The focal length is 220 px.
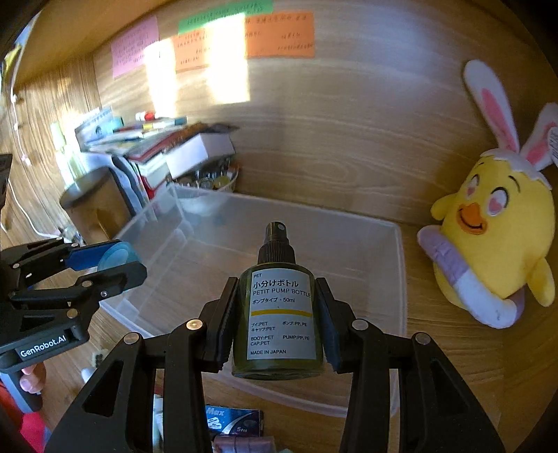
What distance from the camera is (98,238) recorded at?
18.5cm

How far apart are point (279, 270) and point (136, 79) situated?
417mm

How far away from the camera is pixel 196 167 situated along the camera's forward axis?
0.856 ft

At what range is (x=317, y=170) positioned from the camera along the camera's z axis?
0.285m

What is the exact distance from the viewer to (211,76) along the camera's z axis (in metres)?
0.234

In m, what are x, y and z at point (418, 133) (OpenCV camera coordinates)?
(0.173, -0.118, 0.198)

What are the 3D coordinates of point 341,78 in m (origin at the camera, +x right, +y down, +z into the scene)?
(0.076, -0.174, 0.193)

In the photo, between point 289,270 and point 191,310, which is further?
point 191,310

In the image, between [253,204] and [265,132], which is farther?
[265,132]

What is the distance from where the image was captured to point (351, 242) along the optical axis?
0.203 metres

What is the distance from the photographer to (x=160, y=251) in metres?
0.236

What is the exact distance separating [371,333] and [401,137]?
0.785ft

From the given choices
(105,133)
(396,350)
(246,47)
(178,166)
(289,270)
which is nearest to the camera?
(396,350)

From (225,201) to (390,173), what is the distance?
8.33 inches

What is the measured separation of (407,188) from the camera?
25.1 cm

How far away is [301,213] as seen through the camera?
0.200 m

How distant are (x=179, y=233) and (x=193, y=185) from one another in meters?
0.065

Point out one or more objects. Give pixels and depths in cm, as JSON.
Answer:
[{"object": "white label", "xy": [279, 314], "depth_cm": 8.3}]
